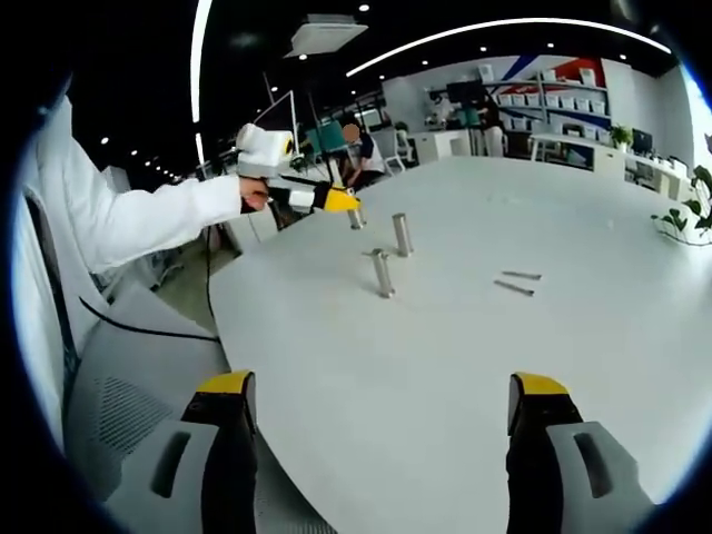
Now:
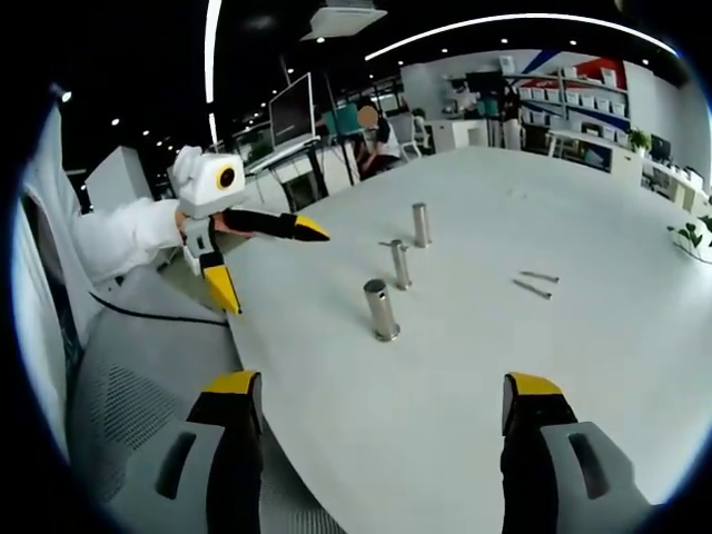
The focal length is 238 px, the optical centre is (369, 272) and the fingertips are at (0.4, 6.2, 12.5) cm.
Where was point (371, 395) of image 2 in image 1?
[361, 397]
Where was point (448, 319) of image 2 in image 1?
[433, 322]
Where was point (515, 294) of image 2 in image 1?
[498, 295]
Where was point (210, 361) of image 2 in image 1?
[201, 373]
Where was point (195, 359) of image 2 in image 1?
[187, 372]
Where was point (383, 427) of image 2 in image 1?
[374, 428]
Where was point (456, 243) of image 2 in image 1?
[439, 248]
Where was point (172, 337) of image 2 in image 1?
[165, 351]
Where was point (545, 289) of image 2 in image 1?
[527, 287]
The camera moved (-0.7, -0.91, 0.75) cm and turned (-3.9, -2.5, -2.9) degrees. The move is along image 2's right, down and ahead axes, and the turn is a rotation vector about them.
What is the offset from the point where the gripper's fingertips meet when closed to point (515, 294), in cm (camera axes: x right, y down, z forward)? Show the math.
Same point in image 1: (498, 295)
Lens distortion: too large to triangulate
Depth ≈ 23.0 cm
Right of the camera ≈ 16.3 cm
Down from the camera ≈ 2.5 cm
Offset = (right, down, depth) - fingertips = (16.3, 2.5, 23.0) - (0.4, 6.2, 12.5) = (15.9, -3.7, 10.5) cm
Is that point where the fingertips would close? no
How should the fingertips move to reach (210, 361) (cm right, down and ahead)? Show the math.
Same point in image 1: (201, 373)
Lens distortion: too large to triangulate
Depth ≈ 23.9 cm
Right of the camera ≈ -20.4 cm
Down from the camera ≈ 11.3 cm
Offset = (right, down, depth) - fingertips = (-20.4, 11.3, 23.9) - (0.4, 6.2, 12.5) = (-20.8, 5.1, 11.4) cm
Is that point where the fingertips would close? no
